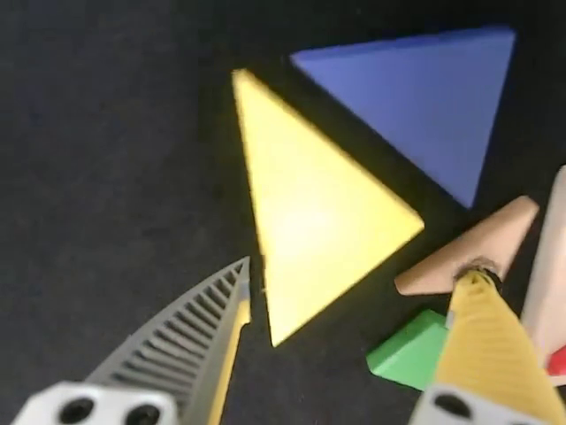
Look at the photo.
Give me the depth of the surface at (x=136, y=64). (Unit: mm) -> Close to 87 mm.
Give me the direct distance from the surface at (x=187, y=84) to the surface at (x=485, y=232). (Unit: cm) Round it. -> That's roughly 10 cm.
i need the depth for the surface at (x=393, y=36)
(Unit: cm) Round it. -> I'd say 9 cm.
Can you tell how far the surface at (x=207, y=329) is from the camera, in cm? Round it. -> It's roughly 9 cm from the lens.
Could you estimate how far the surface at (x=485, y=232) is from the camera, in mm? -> Maybe 121 mm.
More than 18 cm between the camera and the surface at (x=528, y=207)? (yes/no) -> no
